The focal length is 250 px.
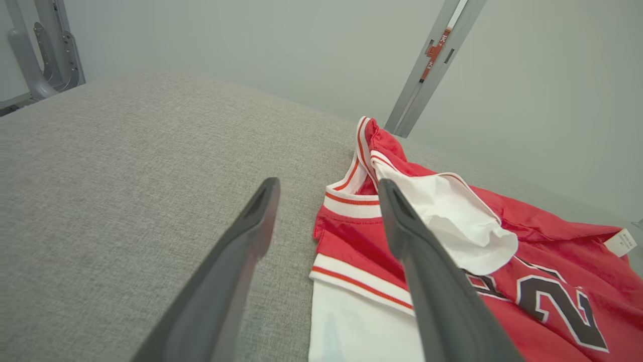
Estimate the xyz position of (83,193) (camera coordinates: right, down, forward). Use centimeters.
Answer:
(-18.0, 1.6, 17.9)

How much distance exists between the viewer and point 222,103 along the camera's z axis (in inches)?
13.12

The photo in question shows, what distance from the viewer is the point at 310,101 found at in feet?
2.351

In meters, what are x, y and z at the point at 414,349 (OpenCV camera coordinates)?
(0.063, 0.118, 0.158)

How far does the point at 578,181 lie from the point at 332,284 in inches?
39.62

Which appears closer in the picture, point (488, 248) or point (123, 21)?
point (488, 248)

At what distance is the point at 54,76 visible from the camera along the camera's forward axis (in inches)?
27.82

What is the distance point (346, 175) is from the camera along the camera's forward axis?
0.907 ft

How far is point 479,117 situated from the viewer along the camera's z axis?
0.672 metres

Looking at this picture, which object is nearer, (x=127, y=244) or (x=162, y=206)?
(x=127, y=244)

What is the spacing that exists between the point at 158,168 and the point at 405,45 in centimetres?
61.1

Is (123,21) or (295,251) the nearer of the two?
(295,251)

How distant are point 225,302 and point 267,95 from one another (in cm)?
39.0

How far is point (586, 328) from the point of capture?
0.180 meters

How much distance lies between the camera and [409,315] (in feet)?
0.571

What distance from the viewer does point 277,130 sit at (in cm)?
31.2

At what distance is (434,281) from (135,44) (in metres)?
0.928

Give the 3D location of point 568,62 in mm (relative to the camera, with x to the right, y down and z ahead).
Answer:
(604, -269, 562)

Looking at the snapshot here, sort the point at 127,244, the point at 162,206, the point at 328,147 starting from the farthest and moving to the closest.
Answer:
the point at 328,147 → the point at 162,206 → the point at 127,244

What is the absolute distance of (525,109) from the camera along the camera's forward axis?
0.643 m

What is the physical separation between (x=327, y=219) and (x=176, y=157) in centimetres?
15.4

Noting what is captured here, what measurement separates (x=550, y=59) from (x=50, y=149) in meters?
0.911

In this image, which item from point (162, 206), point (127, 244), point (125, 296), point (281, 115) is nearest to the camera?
point (125, 296)
